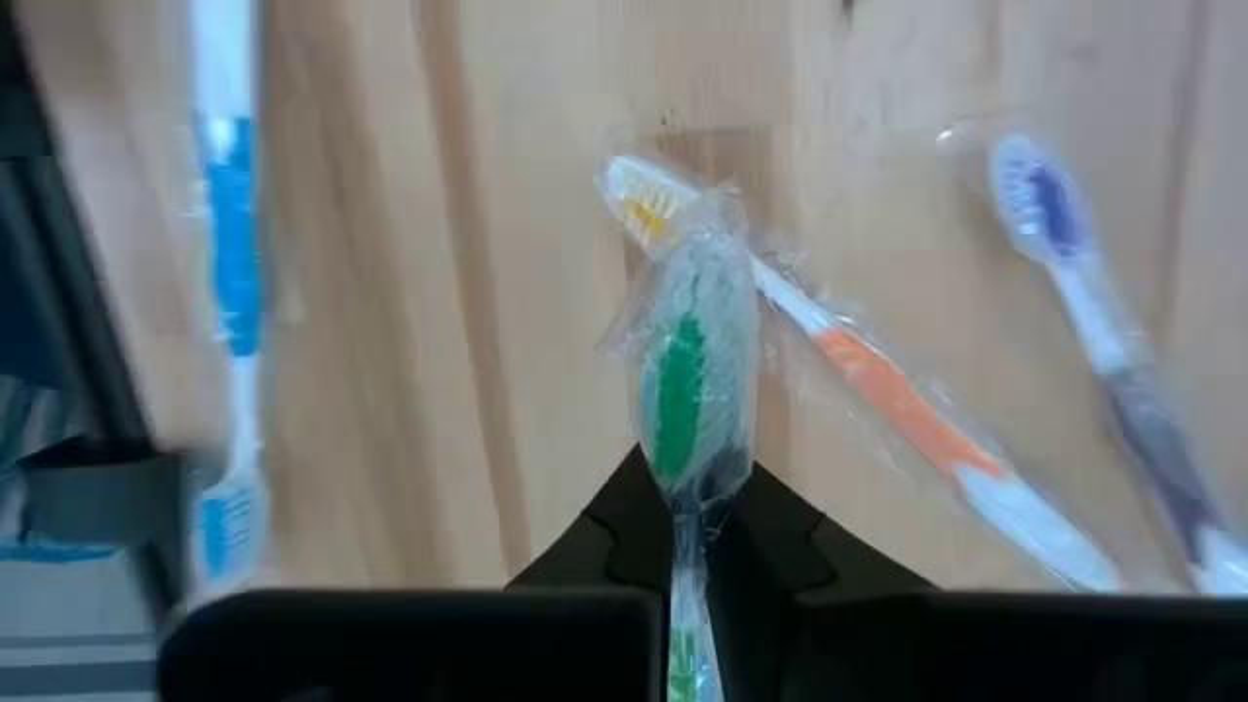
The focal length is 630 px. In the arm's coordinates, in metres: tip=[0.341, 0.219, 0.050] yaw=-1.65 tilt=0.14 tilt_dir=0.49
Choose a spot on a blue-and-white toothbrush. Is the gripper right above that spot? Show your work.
Blue-and-white toothbrush: at (231, 506)
Spot straight below the gripper: (681, 371)
Gap right in the picture ≈ -0.120 m
Gap up in the picture ≈ -0.037 m
Picture right, in the arm's axes = (cos(yaw), sin(yaw)) = (cos(-1.65), sin(-1.65)) = (-0.079, -0.997)
Picture up, in the arm's axes = (-sin(yaw), cos(yaw)) = (0.997, -0.079)
Move = gap right · picture right + gap up · picture up = -0.120 · (-0.079, -0.997) + (-0.037) · (0.997, -0.079) = (-0.027, 0.123) m
Goal = tip + move = (0.341, 0.219) + (-0.027, 0.123) = (0.314, 0.342) m
Length of the move = √((-0.027)² + 0.123²) = 0.126 m
Lined up (within 0.02 m)? 0.126 ≥ 0.02, so no
